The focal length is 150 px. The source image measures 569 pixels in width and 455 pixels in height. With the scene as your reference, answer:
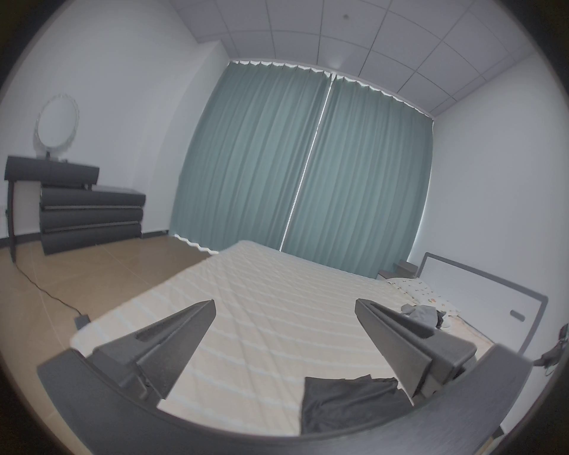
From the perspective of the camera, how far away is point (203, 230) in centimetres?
190.0

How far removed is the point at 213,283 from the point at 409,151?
2.536 metres

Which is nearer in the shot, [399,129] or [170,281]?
[170,281]

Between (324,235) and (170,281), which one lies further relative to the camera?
(324,235)

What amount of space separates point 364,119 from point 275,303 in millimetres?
2253

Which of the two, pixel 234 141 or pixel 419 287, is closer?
pixel 419 287

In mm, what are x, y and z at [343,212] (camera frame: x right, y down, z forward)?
(698, -181, 1730)

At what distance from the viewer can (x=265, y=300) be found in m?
0.624

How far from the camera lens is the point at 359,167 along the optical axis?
5.442ft

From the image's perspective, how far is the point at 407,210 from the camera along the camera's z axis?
165.2 centimetres

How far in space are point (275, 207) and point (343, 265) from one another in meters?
1.083

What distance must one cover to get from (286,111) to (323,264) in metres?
1.968

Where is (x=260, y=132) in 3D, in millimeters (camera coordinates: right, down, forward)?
(-294, -1172, 1707)

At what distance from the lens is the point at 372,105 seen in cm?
155.7

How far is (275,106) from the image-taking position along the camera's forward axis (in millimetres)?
1659

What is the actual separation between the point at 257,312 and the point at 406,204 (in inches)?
82.70

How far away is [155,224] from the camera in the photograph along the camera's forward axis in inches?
65.37

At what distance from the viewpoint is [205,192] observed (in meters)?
1.834

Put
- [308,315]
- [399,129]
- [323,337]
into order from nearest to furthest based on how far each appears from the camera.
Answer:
1. [323,337]
2. [308,315]
3. [399,129]

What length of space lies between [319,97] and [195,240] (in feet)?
8.282

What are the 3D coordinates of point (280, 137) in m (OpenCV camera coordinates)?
(-0.047, -1.097, 1.697)

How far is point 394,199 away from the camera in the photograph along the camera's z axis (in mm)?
1654

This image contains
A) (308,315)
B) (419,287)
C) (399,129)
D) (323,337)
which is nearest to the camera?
(323,337)
